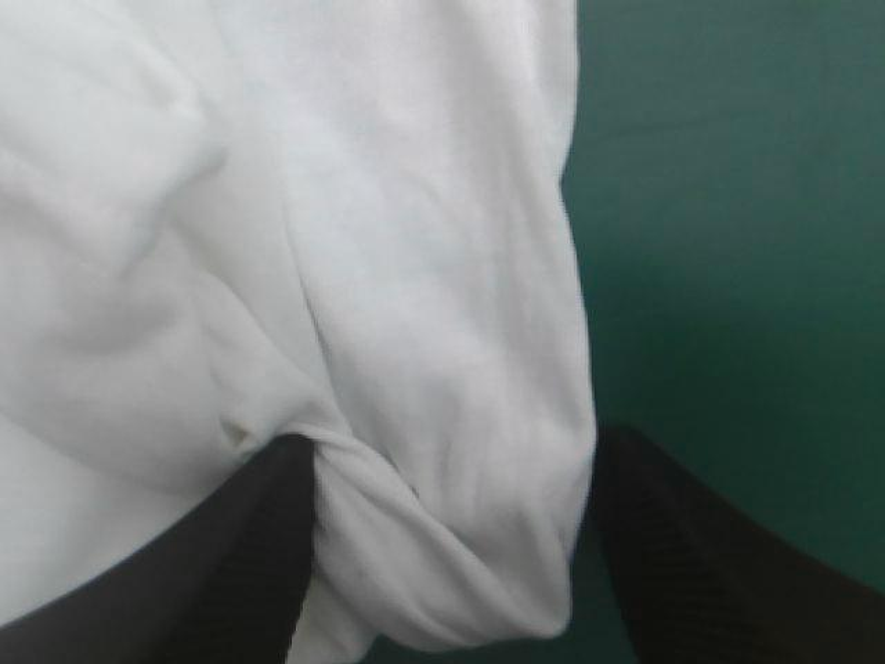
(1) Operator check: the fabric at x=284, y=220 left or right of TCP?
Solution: left
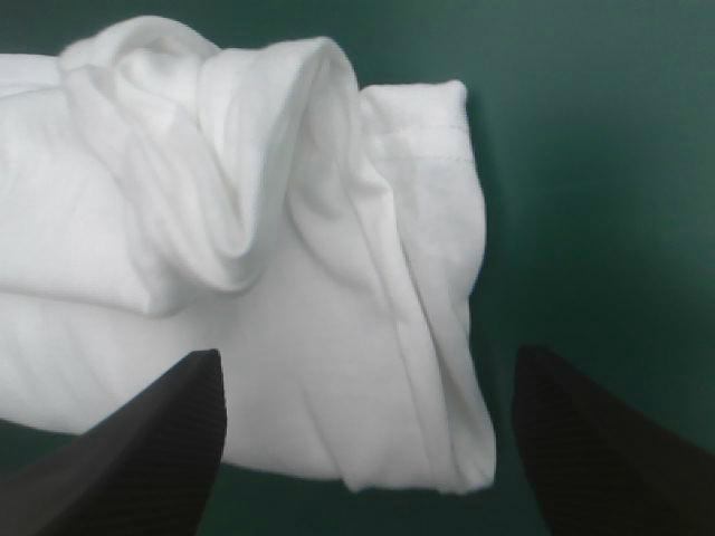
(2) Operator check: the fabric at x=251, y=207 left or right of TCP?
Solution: left
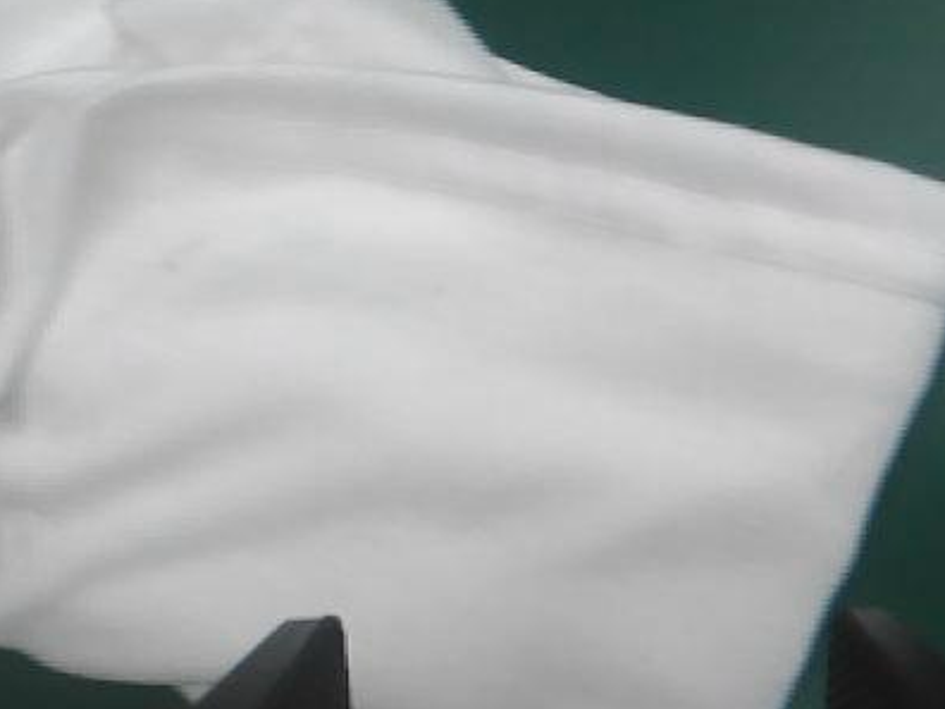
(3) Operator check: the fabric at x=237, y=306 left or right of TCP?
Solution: left
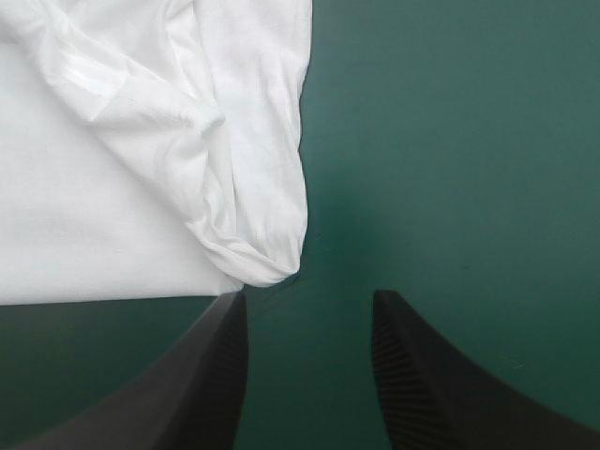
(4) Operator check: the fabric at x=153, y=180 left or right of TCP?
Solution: left
